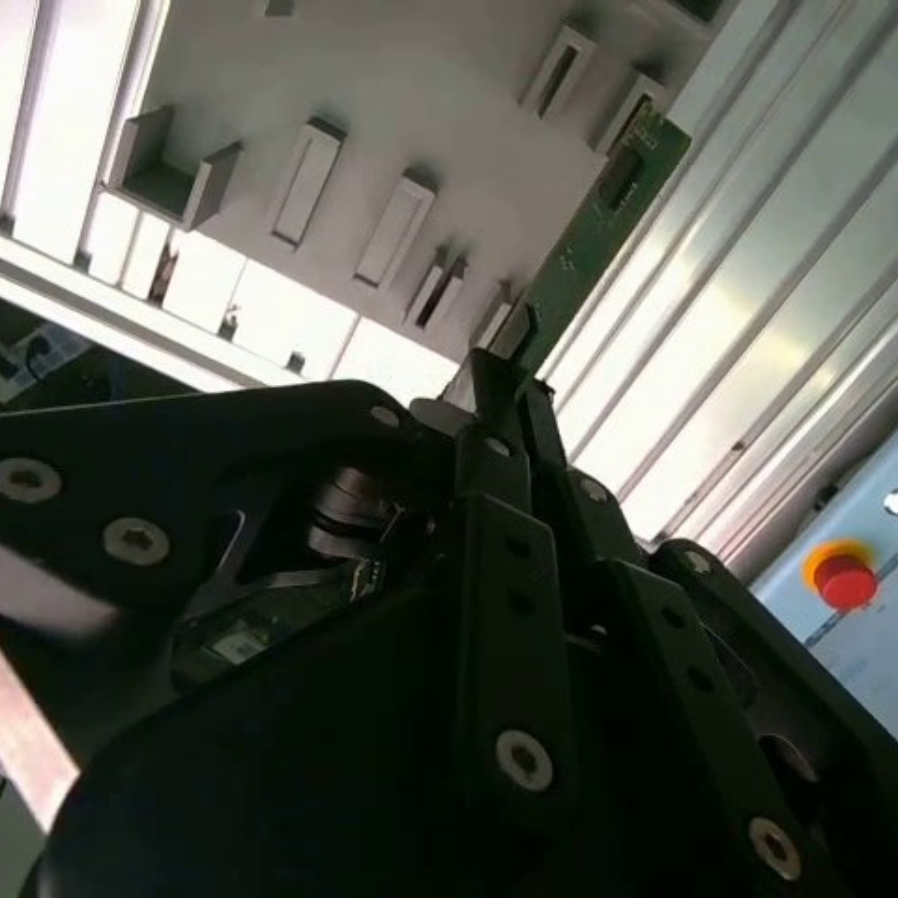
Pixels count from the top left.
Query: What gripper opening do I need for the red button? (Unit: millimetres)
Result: 30
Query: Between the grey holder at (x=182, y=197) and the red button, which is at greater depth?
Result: red button
